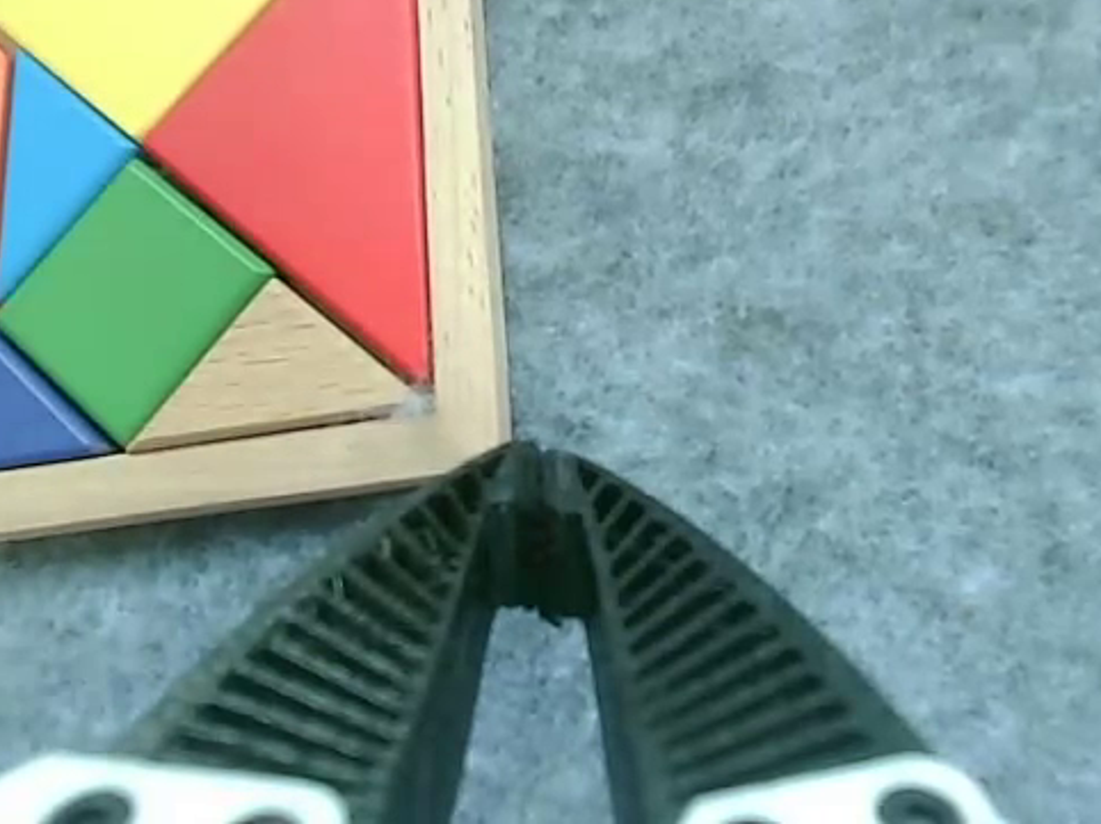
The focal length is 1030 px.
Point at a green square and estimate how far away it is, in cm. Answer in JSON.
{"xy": [129, 300], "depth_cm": 16.0}
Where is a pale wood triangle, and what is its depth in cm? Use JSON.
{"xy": [275, 368], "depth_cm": 15.2}
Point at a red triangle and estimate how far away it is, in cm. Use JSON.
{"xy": [320, 126], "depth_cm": 16.3}
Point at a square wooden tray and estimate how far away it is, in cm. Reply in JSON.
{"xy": [464, 140], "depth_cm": 15.9}
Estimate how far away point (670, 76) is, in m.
0.165
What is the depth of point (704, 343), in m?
0.150
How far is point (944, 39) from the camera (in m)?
0.159
